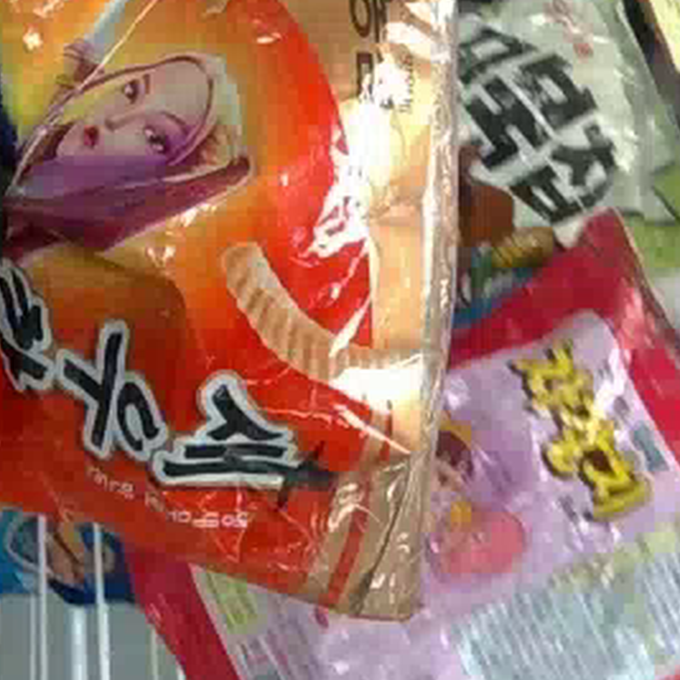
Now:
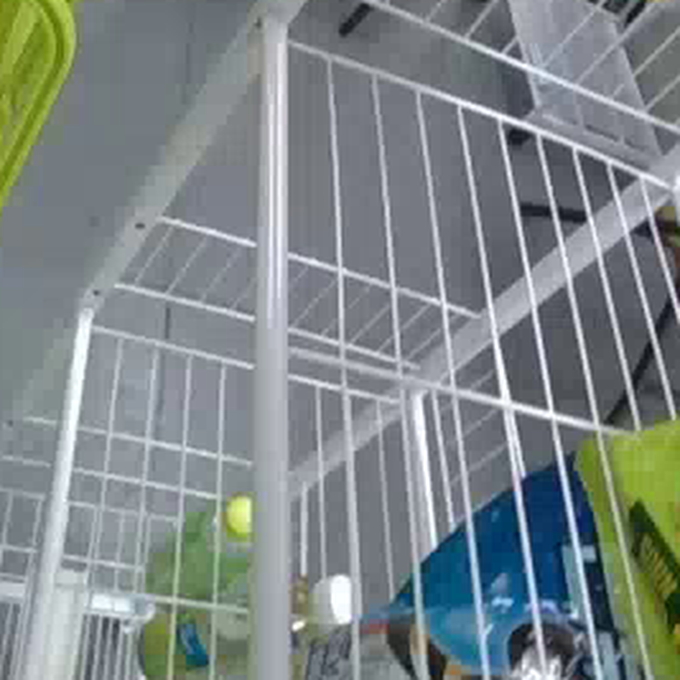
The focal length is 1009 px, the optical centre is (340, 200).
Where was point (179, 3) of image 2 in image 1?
out of view
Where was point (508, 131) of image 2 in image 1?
out of view
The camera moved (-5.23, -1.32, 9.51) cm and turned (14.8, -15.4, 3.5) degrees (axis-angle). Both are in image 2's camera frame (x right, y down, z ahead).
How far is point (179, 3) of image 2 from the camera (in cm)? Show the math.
Match in image 1: out of view, so can't triangulate
Depth by eye ~ 197.2 cm
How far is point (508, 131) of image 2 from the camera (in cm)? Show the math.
Match in image 1: out of view, so can't triangulate
Depth by eye ~ 228.0 cm
